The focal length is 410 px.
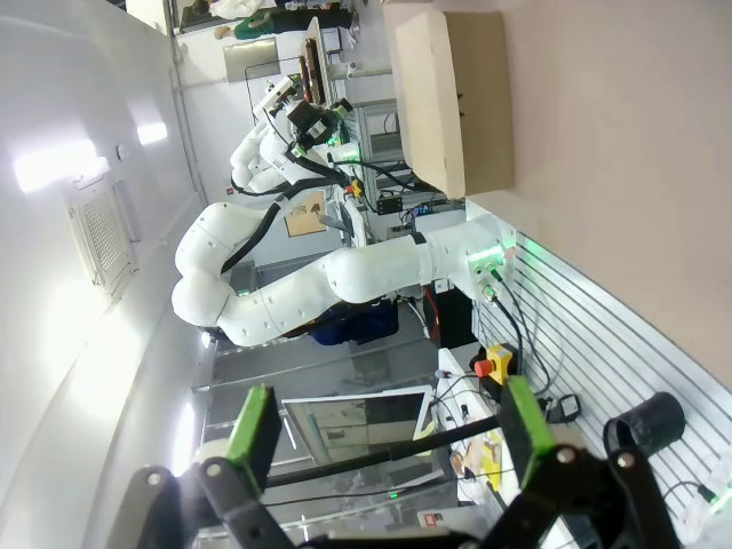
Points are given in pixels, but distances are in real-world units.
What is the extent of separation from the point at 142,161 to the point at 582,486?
446.8 cm

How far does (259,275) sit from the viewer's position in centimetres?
544.9

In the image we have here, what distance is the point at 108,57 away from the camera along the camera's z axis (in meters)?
2.935

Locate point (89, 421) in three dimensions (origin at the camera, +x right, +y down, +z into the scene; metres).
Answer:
(-1.727, 0.866, 2.054)

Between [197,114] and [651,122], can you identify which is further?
[197,114]

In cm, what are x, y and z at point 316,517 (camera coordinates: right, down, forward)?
(-32.4, 150.5, 232.5)

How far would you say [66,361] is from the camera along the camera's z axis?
1953mm

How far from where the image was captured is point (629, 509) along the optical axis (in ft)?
0.238

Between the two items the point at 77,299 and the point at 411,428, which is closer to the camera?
the point at 411,428

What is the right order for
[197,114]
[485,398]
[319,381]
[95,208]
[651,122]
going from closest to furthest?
[651,122], [485,398], [95,208], [319,381], [197,114]

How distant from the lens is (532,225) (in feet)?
1.665

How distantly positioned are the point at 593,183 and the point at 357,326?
2.761 m

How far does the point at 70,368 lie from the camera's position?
198.2cm

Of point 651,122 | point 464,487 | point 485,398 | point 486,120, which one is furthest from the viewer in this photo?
point 464,487

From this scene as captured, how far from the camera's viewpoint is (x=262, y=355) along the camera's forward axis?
172.86 inches

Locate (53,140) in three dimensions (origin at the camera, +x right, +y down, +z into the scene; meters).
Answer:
(-2.100, -0.954, 2.068)

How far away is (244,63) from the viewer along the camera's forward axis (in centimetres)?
541.9

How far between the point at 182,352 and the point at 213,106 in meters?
3.757

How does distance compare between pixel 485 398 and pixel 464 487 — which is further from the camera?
pixel 464 487

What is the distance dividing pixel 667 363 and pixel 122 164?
3.994 m

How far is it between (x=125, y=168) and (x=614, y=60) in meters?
3.918

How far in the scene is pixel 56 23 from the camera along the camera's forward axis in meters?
1.996

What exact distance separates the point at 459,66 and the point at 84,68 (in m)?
3.489
